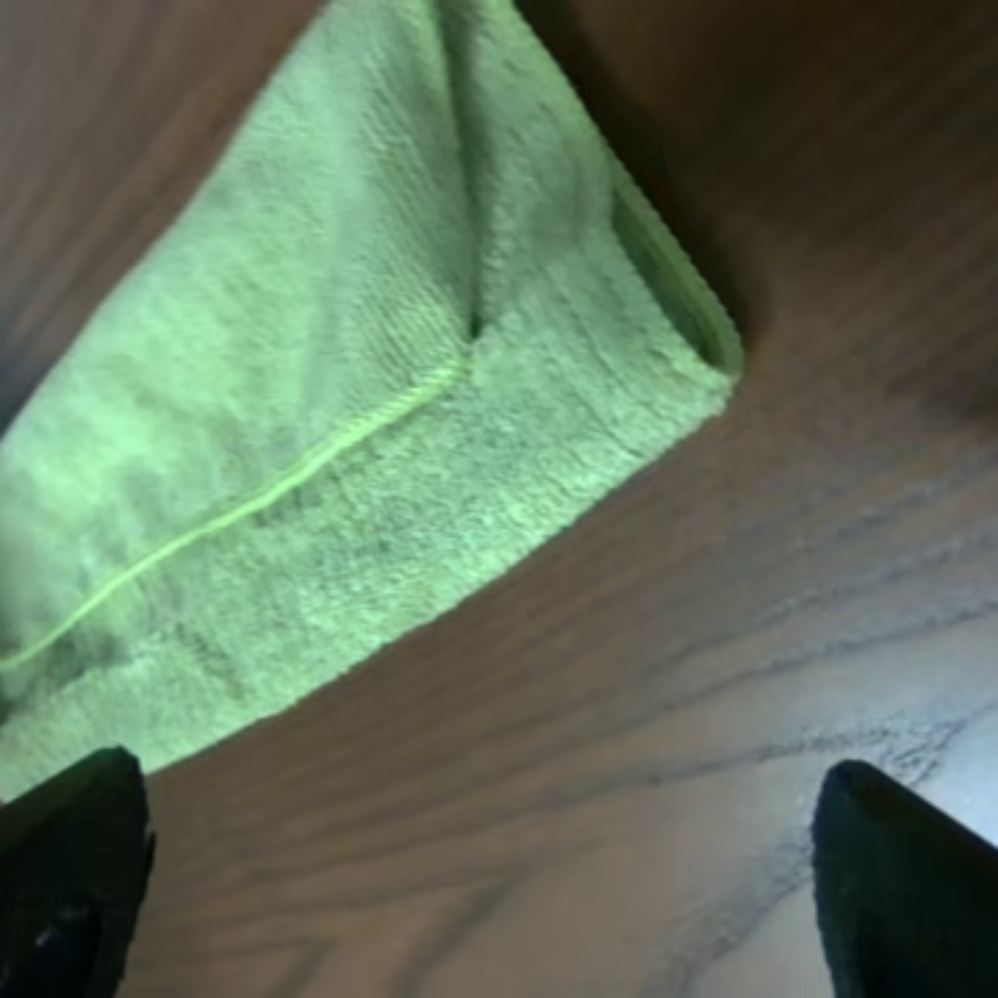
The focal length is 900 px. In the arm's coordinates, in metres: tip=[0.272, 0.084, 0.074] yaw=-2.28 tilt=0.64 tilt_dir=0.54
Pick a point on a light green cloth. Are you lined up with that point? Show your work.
Light green cloth: pixel (411, 342)
Spot straight below the gripper: (753, 596)
Error right in the image ≈ -0.064 m
Error up in the image ≈ 0.044 m
Image right, in the arm's axes = (cos(yaw), sin(yaw)) = (cos(-2.28), sin(-2.28)) = (-0.651, -0.759)
Image up, in the arm's axes = (-sin(yaw), cos(yaw)) = (0.759, -0.651)
Move = error right × image right + error up × image up = -0.064 × (-0.651, -0.759) + 0.044 × (0.759, -0.651) = (0.075, 0.020) m
Goal = tip + move = (0.272, 0.084) + (0.075, 0.020) = (0.347, 0.104) m
Distance to move = √(0.075² + 0.020²) = 0.078 m
Lined up (within 0.02 m)? 0.078 ≥ 0.02, so no
